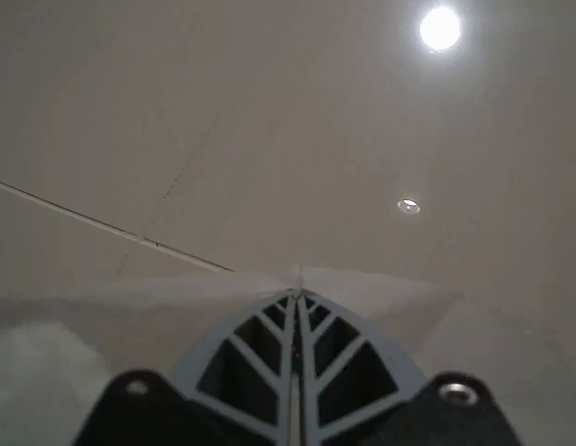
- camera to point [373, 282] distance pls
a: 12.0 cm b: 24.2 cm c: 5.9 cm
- b
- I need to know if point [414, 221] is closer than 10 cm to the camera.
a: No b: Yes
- a
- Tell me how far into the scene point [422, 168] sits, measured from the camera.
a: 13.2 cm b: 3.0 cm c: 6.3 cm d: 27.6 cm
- d
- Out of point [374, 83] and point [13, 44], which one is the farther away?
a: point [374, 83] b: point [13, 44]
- b
